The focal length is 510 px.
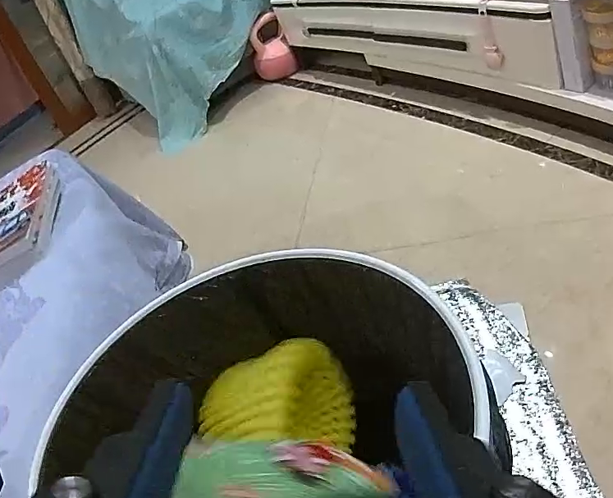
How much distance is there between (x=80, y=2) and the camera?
2002 millimetres

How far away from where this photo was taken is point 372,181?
3.942ft

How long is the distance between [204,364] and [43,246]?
25.4 centimetres

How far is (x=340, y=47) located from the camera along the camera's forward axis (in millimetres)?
1574

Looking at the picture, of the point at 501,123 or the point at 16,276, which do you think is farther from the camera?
the point at 501,123

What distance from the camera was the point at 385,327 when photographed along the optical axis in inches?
9.33

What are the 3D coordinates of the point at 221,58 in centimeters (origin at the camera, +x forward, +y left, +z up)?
(176.3, 31.2, 70.7)

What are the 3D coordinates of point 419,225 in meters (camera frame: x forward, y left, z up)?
(1.025, -0.234, 0.049)

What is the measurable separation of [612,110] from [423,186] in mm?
463

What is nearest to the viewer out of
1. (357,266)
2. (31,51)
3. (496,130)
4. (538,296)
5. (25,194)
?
(357,266)

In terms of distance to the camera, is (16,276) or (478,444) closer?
(478,444)

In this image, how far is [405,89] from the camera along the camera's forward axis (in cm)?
146.6

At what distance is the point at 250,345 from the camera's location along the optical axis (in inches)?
10.84

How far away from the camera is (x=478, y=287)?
2.769 feet

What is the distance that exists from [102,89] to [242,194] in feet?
5.049

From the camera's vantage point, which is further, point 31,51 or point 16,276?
point 31,51

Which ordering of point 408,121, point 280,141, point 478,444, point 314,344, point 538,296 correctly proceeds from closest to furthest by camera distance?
point 478,444 → point 314,344 → point 538,296 → point 408,121 → point 280,141

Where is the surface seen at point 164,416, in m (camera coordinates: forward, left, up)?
(0.100, 0.030, -0.035)

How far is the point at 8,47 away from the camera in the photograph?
7.405 feet

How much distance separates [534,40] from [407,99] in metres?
0.518

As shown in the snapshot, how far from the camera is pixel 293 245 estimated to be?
114.0cm

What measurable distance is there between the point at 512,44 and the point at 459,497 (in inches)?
44.72

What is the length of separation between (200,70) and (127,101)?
3.209 ft
